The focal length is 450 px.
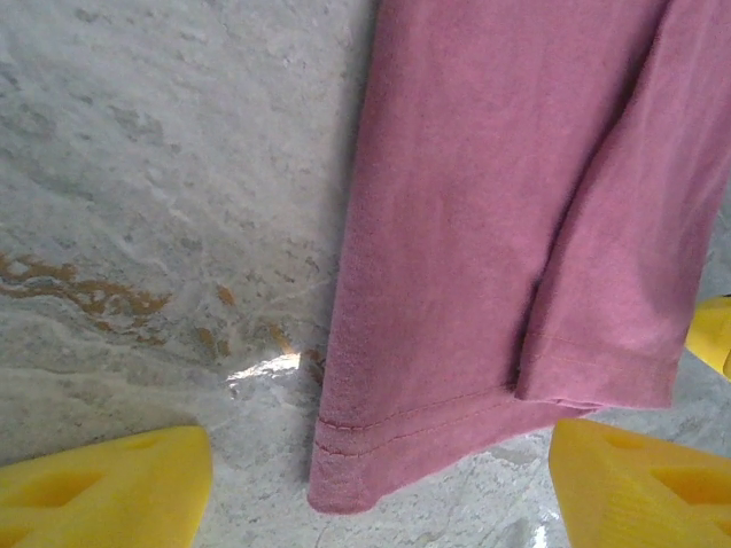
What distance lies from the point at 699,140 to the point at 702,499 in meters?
0.164

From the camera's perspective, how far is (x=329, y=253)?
0.316 ft

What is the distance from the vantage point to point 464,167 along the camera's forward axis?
110 millimetres

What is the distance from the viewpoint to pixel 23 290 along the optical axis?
67 mm

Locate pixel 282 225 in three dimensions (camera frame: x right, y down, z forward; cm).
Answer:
(-1.6, -1.0, 8.8)

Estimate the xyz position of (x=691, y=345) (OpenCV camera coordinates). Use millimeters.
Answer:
(162, 36, 219)

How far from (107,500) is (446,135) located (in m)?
0.094

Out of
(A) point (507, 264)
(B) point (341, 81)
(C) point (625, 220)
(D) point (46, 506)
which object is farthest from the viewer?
(C) point (625, 220)

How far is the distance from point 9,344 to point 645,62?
0.179 meters

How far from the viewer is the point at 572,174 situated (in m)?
0.136

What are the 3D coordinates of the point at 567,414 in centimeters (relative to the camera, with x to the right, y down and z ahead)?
(7.5, 5.2, 16.5)

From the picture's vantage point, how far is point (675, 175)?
0.569 feet

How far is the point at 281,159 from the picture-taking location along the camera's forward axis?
85 millimetres

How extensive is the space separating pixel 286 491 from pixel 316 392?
0.025 m

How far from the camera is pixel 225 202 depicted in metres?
0.081

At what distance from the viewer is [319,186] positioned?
0.298 ft

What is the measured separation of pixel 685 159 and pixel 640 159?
1.86 inches

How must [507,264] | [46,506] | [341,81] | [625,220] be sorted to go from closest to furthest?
[46,506], [341,81], [507,264], [625,220]

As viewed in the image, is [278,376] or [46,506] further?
[278,376]

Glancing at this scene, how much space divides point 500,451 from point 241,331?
0.371 ft

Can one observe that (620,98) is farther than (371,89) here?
Yes

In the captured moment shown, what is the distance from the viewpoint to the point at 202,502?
0.093m

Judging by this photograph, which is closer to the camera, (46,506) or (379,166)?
(46,506)
